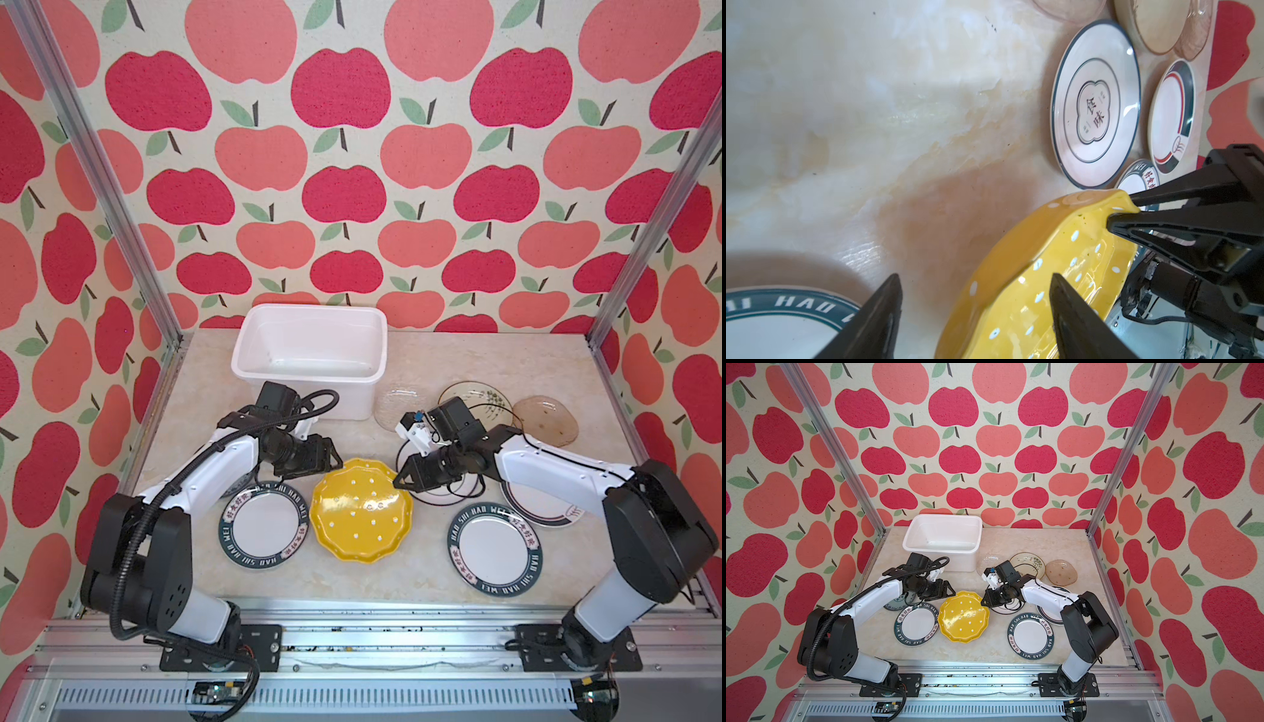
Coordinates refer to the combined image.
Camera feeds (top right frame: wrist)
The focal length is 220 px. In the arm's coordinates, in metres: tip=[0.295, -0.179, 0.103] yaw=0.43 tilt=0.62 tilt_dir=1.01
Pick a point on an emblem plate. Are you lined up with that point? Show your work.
Emblem plate: at (1095, 105)
Where the gripper would land if lowered vertically: (912, 212)
Gap right in the picture: about 0.238 m
Gap up in the picture: about 0.087 m
Picture right, in the arm's axes = (cos(yaw), sin(yaw)) = (cos(0.43), sin(0.43)) = (0.909, 0.417)
Picture up, in the arm's axes = (-sin(yaw), cos(yaw)) = (-0.417, 0.909)
Move = gap right * picture right + gap up * picture up = 0.238 * (0.909, 0.417) + 0.087 * (-0.417, 0.909) = (0.180, 0.178) m
Goal = tip + move = (0.295, -0.179) + (0.180, 0.178) = (0.475, -0.001) m
Distance to move = sqrt(0.180^2 + 0.178^2) = 0.253 m
Lined up (within 0.02 m)? 0.253 >= 0.02, so no
